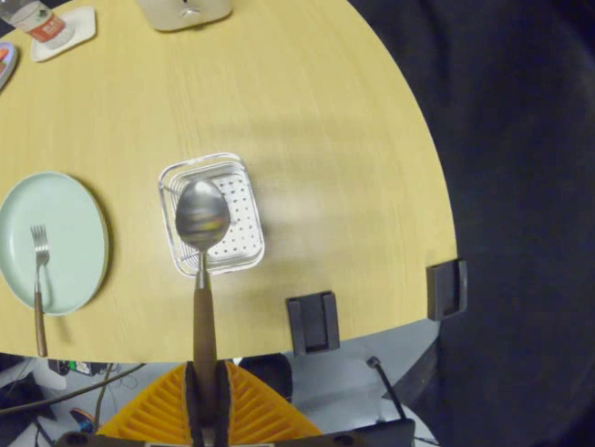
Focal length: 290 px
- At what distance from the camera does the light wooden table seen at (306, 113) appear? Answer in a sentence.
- The estimated depth of the light wooden table seen at (306, 113) from the camera is 33.3 cm.
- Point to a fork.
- (41, 260)
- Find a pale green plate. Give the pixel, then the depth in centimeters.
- (74, 218), 28.6 cm
